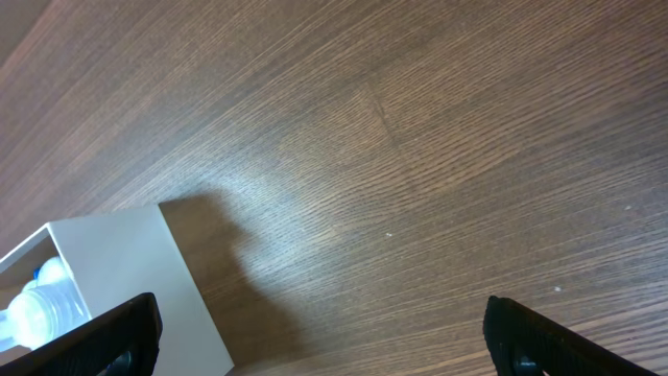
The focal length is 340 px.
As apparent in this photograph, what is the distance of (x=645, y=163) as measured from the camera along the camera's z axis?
0.21m

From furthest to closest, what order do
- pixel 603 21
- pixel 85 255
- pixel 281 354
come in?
pixel 281 354 → pixel 85 255 → pixel 603 21

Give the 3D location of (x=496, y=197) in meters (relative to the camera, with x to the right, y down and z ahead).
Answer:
(0.117, 0.008, 0.239)

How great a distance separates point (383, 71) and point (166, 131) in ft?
0.73

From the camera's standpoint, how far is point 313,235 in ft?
0.96

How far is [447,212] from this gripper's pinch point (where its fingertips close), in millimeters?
180

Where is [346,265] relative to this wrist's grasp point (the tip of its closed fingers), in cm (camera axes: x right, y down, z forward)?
(1.3, 3.1, 19.0)

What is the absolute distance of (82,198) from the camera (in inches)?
15.52

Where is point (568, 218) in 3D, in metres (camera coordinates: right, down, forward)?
(0.159, 0.022, 0.225)

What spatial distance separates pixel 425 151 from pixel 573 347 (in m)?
0.20

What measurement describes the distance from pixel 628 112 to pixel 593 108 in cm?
1.9

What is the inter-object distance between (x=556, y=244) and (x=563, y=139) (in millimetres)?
71

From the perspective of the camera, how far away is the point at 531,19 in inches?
8.76

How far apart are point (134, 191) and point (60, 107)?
148mm

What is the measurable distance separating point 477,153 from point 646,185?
10.0 cm

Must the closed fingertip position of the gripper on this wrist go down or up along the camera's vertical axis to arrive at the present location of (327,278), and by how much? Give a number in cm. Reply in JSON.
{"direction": "down", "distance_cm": 4.4}

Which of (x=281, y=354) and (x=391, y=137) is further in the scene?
(x=281, y=354)

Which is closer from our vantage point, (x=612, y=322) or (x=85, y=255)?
(x=612, y=322)

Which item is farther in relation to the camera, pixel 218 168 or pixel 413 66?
pixel 218 168

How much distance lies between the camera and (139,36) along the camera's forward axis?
342 millimetres

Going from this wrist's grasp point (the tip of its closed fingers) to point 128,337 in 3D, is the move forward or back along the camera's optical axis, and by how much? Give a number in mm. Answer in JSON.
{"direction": "back", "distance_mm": 17}

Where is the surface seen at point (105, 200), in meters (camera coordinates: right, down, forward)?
(-0.255, 0.015, 0.381)

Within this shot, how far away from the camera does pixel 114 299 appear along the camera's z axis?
0.887ft

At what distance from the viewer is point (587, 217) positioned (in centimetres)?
22.1

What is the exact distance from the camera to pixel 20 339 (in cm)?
23.9

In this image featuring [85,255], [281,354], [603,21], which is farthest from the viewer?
[281,354]

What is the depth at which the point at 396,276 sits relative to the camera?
27.0 centimetres
